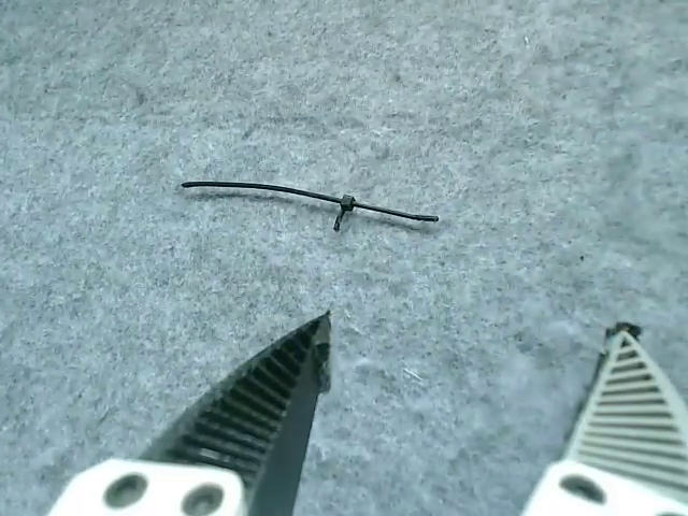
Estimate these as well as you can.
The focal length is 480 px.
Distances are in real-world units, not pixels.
The straight-line distance between the spot at pixel (23, 460) and the spot at pixel (53, 415) is 21 millimetres.
The straight-line distance between the spot at pixel (567, 266) and the spot at pixel (79, 452) is 189 millimetres.
The straight-line distance between the spot at pixel (79, 122) and the spot at pixel (440, 238) is 197 millimetres.
